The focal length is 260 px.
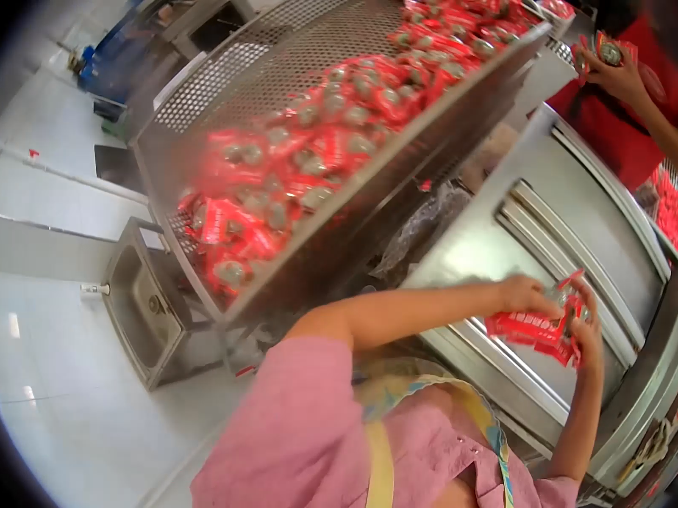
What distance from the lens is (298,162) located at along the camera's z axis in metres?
0.475

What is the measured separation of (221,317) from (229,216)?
197 millimetres

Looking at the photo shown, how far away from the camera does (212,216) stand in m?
0.465

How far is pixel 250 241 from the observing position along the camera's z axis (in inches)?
17.57

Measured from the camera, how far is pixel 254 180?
1.584 feet

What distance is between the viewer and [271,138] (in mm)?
477

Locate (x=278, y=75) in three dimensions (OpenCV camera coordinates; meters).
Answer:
(-0.193, -0.525, 0.628)

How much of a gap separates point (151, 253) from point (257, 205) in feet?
2.075

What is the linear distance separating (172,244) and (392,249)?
3.257ft

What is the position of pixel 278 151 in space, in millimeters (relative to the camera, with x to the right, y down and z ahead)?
(-121, -196, 469)

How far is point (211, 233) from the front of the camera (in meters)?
0.464

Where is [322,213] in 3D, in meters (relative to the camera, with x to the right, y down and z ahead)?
(-0.025, -0.059, 0.382)

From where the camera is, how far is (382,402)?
0.244 m

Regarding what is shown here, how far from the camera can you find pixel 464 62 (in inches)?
15.63

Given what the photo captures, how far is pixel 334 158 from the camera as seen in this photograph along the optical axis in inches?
17.57
